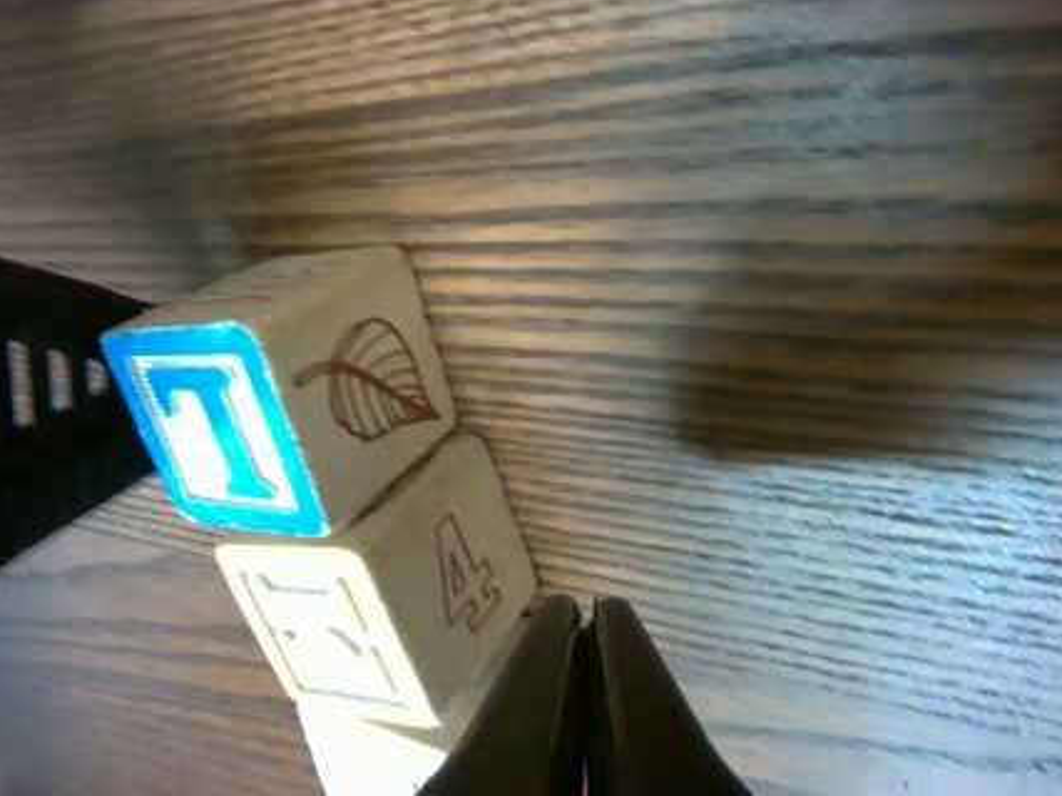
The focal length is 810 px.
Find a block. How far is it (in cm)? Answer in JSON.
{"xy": [277, 371], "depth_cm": 9.6}
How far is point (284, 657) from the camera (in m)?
0.118
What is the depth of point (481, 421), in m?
0.126
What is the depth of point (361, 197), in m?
0.118
